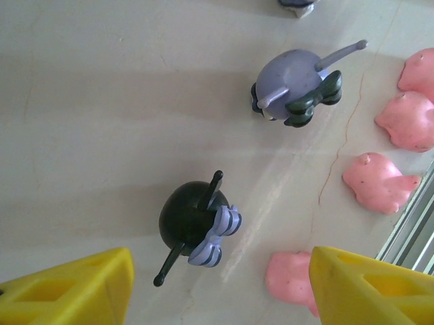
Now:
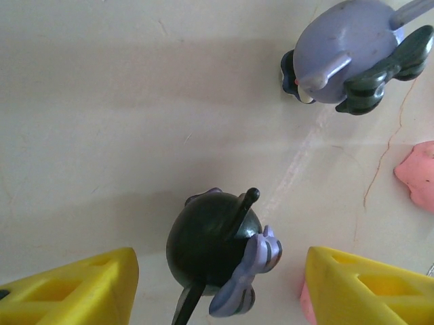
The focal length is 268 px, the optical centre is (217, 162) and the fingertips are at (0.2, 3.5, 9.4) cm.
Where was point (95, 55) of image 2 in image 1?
[112, 79]
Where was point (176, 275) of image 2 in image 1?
[165, 239]
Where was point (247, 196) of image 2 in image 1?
[215, 176]
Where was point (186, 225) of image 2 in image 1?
[175, 201]
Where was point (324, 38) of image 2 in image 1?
[273, 75]
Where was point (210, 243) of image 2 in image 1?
[190, 213]
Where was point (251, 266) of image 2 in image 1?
[218, 228]
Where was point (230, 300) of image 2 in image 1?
[203, 251]
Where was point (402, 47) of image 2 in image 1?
[323, 83]
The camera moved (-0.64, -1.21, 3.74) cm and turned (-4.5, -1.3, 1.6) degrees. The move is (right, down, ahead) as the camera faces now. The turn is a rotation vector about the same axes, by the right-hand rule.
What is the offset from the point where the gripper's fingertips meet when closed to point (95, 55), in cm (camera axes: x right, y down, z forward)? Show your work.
Match in image 1: (112, 79)
Lens distortion: small
Corrected for the turn = (112, 79) rotated by (4.5, 1.3, -1.6) degrees = (114, 59)
Disparity in x = 114 - 95 = 19 px
Pixels from centre = 114 - 217 = -103 px
Depth = (focal length × move right - pixels from centre × move ahead) / disparity = (268 × (-0.64) - (-103) × 3.74) / 19 = (-171.52 - (-385.22)) / 19 = 213.7 / 19 = 11.2 cm
Right of the camera = (x - centre x) × depth / focal length = (95 - 217) × 11.2 / 268 = -5.1 cm
Down from the camera = (y - centre y) × depth / focal length = (55 - 162) × 11.2 / 268 = -4.5 cm
From the fingertips = (right, down, depth) - fingertips = (-5.1, -4.5, 11.2) - (0.2, 3.5, 9.4) = (-5.3, -8.0, 1.8) cm
Between the fingers? no
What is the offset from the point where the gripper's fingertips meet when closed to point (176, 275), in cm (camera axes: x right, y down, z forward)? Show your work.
Match in image 1: (165, 239)
Lens distortion: small
Corrected for the turn = (165, 239) rotated by (4.5, 1.3, -1.6) degrees = (174, 218)
Disparity in y = 218 - 275 = -57 px
Pixels from centre = 218 - 162 = 56 px
Depth = (focal length × move down - pixels from centre × move ahead) / disparity = (268 × (-1.21) - 56 × 3.74) / (-57) = (-324.28 - 209.44) / (-57) = -533.72 / (-57) = 9.4 cm
Right of the camera = (x - centre x) × depth / focal length = (176 - 217) × 9.4 / 268 = -1.4 cm
Down from the camera = (y - centre y) × depth / focal length = (275 - 162) × 9.4 / 268 = 4.0 cm
From the fingertips = (right, down, depth) - fingertips = (-1.4, 4.0, 9.4) - (0.2, 3.5, 9.4) = (-1.6, 0.5, 0.0) cm
Between the fingers? yes
